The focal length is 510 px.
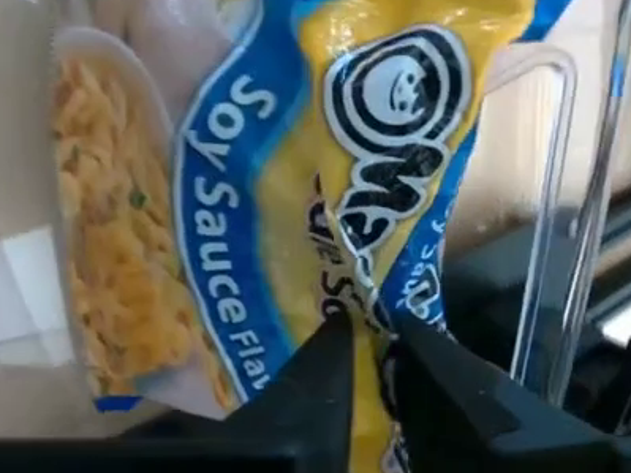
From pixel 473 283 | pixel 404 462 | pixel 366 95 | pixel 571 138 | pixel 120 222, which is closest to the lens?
pixel 366 95

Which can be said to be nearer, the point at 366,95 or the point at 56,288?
the point at 366,95

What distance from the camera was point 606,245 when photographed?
0.286 m

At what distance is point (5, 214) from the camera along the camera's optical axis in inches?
5.40

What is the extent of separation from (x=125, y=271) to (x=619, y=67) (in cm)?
27.3

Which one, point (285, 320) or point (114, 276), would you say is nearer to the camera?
point (285, 320)

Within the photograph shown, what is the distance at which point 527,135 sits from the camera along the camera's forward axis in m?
0.247

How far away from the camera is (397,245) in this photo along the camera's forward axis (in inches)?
3.57

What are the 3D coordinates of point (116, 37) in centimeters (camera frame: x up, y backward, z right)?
(4.1, -10.8, -4.1)

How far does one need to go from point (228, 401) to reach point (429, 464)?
0.061 m

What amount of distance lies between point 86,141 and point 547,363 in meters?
0.167

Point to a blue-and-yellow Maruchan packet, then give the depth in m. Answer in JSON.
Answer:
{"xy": [332, 192], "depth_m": 0.087}

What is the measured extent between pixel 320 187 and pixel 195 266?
37 millimetres

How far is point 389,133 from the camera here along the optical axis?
0.082 metres

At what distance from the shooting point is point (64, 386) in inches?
6.22

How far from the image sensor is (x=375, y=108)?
0.265 ft

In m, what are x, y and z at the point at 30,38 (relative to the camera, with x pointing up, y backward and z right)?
(0.049, -0.129, -0.071)

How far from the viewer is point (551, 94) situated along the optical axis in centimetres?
24.7
